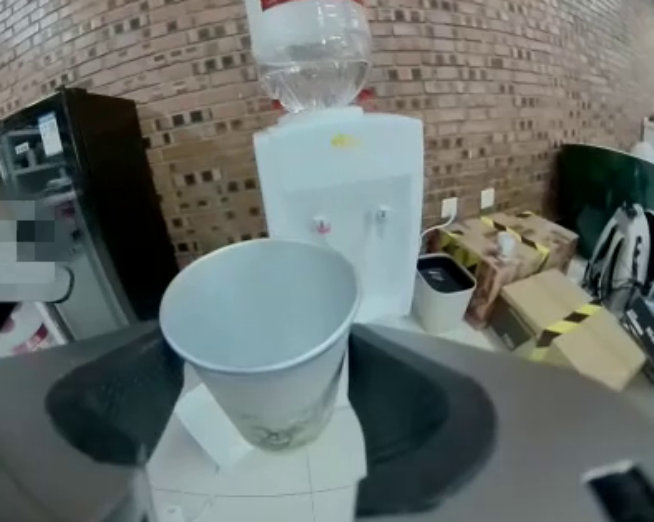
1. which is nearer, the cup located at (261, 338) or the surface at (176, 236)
the cup located at (261, 338)
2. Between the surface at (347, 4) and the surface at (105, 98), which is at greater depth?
the surface at (105, 98)
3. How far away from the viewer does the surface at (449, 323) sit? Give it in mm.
approx. 1001 mm
